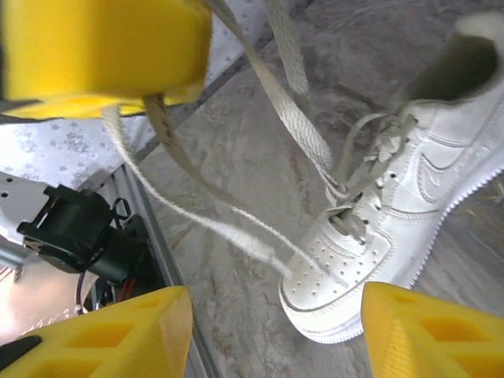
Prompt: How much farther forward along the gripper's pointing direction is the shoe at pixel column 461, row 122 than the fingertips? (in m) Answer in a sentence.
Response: Depth-wise, along the approach, the shoe at pixel column 461, row 122 lies in front of the fingers by 0.147 m.

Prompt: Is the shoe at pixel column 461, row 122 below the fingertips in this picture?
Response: No.

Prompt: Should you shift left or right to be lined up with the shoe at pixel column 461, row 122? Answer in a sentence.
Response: For alignment with the shoe at pixel column 461, row 122, the direction of travel is right.

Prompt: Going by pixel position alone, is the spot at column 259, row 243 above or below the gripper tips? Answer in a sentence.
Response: In the shot, the spot at column 259, row 243 is above the gripper tips.

